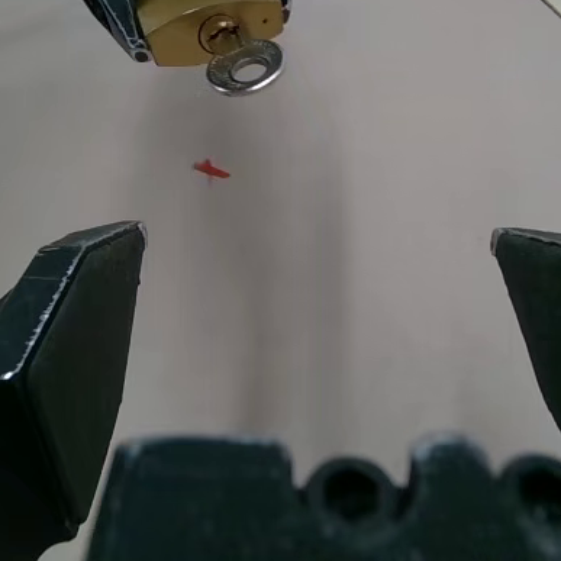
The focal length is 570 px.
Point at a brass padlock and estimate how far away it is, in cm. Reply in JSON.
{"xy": [208, 9], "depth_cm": 11.8}
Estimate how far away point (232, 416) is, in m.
0.19
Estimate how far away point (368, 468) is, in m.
0.06
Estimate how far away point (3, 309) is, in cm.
6.5
